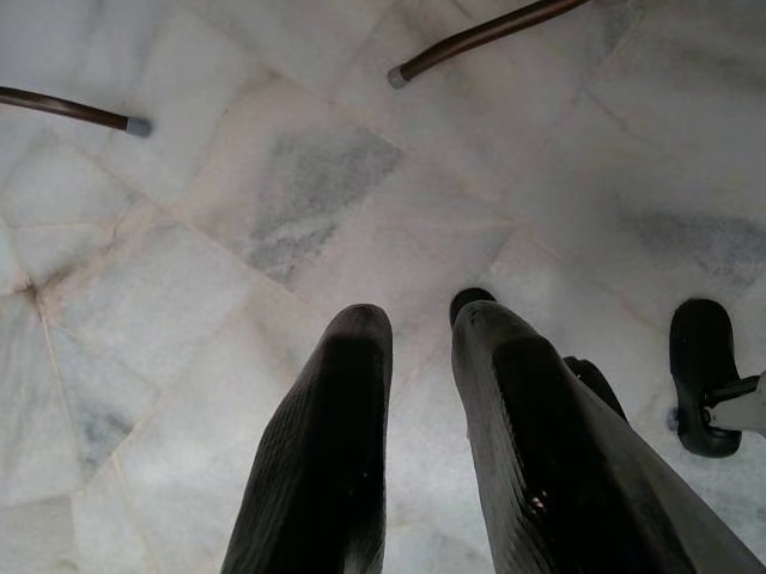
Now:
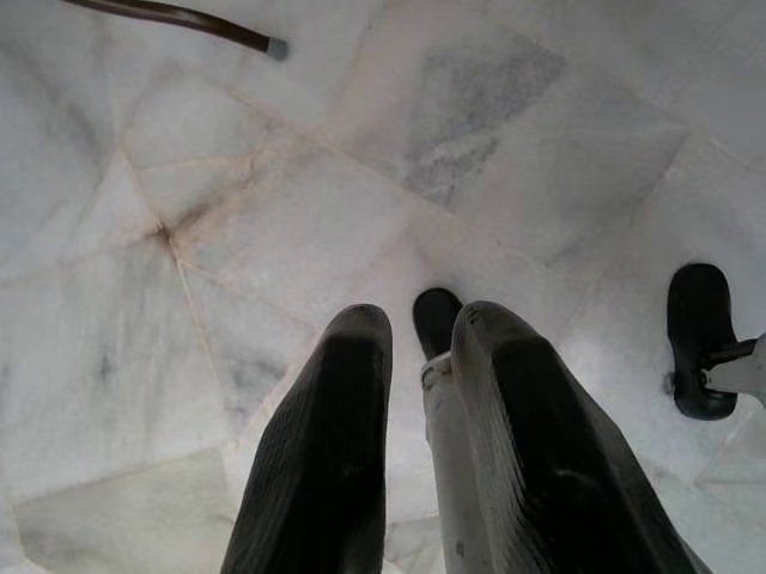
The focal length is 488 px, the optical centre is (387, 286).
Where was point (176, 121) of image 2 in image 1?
[49, 186]
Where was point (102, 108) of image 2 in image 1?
out of view
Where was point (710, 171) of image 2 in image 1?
[532, 268]
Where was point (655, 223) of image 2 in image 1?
hidden
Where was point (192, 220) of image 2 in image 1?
[57, 280]
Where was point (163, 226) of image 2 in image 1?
[31, 284]
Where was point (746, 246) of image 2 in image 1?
[562, 342]
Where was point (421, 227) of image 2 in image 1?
[262, 302]
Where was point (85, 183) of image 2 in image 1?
out of view
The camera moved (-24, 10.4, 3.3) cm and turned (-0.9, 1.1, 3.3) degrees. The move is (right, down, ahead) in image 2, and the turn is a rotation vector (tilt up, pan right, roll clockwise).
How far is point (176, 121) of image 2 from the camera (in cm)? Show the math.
In image 1: (49, 186)
Lens distortion: small
Corrected for the turn = (49, 186) rotated by (0.9, -1.1, -3.3) degrees = (28, 197)
Shift in x = 28 - 176 = -148 px
Pixels from centre = 28 - 387 = -359 px
Depth = (focal length · move right - pixels from centre · move ahead) / shift = (488 · (-24) - (-359) · 3.3) / (-148) = (-11712 - (-1184.7)) / (-148) = -10527.3 / (-148) = 71.1 cm
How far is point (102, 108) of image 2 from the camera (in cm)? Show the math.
In image 1: out of view, so can't triangulate
Depth ≈ 71.2 cm
